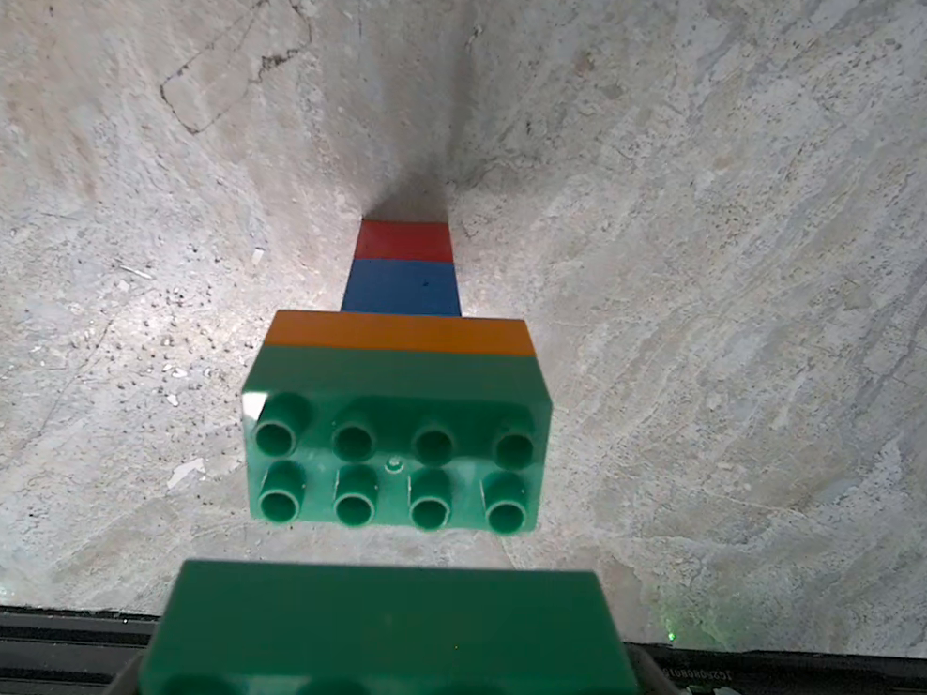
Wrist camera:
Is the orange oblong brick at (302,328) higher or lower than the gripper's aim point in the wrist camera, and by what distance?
2.0 centimetres up.
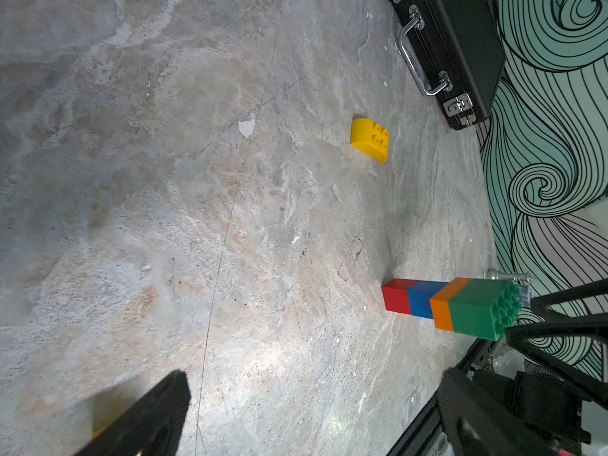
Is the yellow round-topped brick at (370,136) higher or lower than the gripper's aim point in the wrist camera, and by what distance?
4.3 centimetres up.
